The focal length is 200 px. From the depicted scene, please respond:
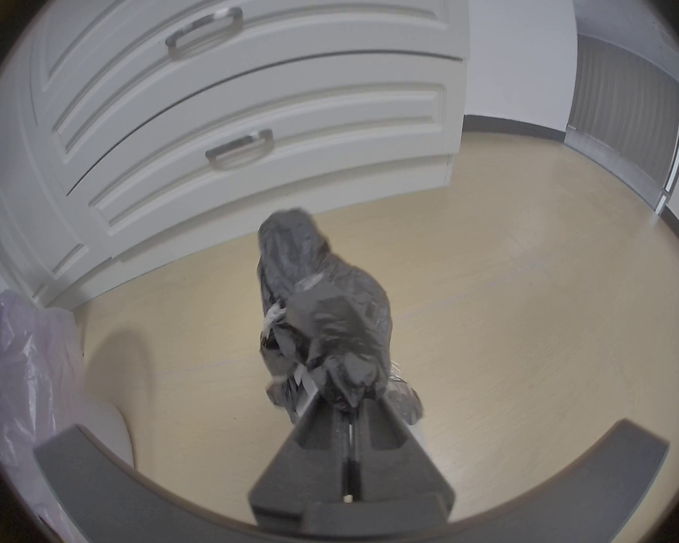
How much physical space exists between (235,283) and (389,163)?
1.130ft

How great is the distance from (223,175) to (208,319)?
9.07 inches

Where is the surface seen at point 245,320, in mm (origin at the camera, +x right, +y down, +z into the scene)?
(-128, 67, 252)

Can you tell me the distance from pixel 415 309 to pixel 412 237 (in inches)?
5.28

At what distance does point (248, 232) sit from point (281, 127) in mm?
214

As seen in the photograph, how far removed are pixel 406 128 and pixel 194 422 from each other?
52.6cm

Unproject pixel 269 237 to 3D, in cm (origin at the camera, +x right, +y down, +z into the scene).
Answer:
(-3.5, -1.7, 9.6)

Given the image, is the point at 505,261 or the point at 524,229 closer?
the point at 505,261

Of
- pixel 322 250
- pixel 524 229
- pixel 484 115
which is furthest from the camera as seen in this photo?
pixel 484 115

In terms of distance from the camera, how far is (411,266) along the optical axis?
0.885ft

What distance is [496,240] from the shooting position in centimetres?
27.7

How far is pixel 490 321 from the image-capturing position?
195mm

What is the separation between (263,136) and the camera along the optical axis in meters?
0.26

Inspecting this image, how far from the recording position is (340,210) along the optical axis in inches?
15.26

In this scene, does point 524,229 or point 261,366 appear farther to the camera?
point 524,229

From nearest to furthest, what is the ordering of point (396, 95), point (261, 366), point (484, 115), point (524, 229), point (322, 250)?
point (322, 250) < point (261, 366) < point (396, 95) < point (524, 229) < point (484, 115)

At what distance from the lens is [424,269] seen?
262mm

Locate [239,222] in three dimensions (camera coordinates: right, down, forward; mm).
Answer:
(-199, -96, 362)

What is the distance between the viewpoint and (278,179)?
1.027 feet

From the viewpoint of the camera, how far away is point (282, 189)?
1.088 feet

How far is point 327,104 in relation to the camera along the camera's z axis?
241mm

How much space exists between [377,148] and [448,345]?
322mm

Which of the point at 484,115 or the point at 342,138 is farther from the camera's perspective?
the point at 484,115
